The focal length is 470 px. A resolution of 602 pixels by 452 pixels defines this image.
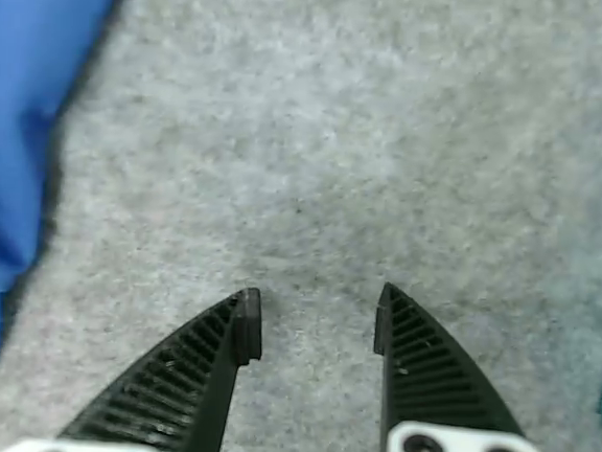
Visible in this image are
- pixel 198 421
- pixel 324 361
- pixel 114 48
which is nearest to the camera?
pixel 198 421

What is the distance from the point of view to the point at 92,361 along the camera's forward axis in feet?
0.421

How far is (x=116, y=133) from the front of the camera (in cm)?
11.7

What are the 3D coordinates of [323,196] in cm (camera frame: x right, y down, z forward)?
(0.6, -0.8, 12.5)

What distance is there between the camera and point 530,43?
123mm

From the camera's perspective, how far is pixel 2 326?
12.4cm

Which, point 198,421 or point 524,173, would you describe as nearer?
point 198,421

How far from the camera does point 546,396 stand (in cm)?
14.4

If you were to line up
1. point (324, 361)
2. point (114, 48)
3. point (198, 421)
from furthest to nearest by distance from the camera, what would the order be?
point (324, 361)
point (114, 48)
point (198, 421)

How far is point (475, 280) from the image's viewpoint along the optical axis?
0.442ft

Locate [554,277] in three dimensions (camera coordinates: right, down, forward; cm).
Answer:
(7.1, 1.4, 13.7)

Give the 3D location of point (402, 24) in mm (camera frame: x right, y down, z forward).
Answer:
(25, -49, 119)

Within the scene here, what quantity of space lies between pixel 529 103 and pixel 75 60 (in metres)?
0.112

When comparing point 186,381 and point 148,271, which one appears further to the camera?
point 148,271

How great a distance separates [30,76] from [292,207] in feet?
0.225

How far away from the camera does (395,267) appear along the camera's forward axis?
0.432ft

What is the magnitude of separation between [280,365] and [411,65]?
0.087 meters

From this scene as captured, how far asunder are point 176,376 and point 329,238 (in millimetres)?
55

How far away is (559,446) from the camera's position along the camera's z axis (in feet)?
0.486

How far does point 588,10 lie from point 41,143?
13.9cm

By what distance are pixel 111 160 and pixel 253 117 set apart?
0.037 meters

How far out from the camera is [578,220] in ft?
0.439

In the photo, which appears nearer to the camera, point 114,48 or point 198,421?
point 198,421
